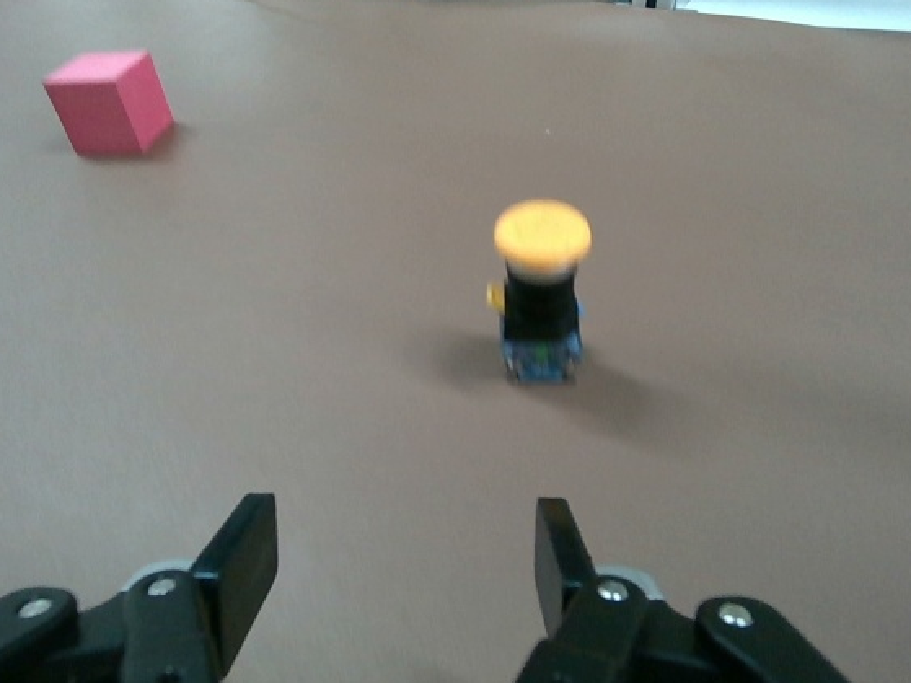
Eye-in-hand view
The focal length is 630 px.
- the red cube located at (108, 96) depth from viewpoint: 18.4 in.
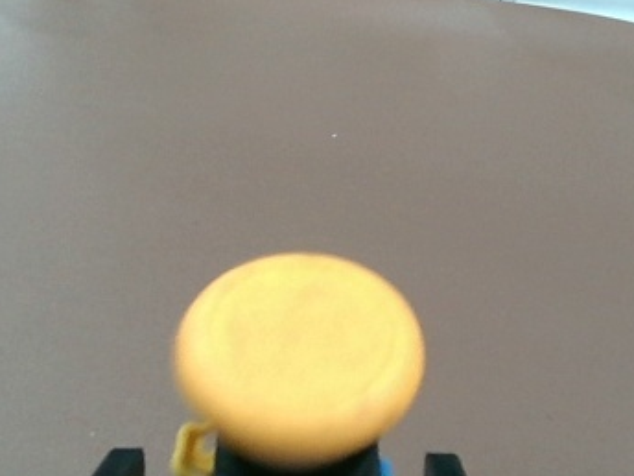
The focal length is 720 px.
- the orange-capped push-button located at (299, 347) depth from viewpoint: 4.3 in.
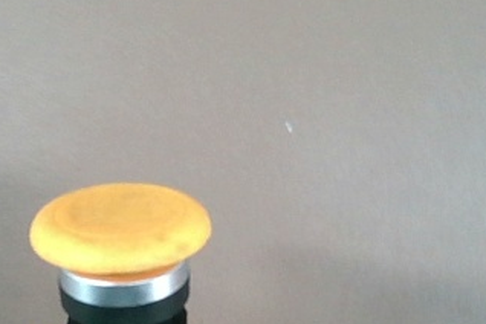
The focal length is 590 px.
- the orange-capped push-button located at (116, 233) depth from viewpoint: 4.7 in.
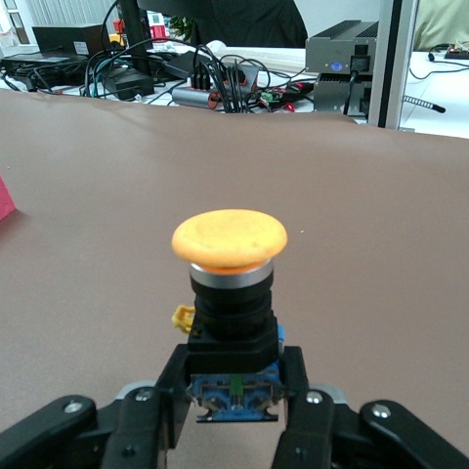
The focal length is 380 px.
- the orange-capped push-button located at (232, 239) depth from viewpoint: 4.6 in.
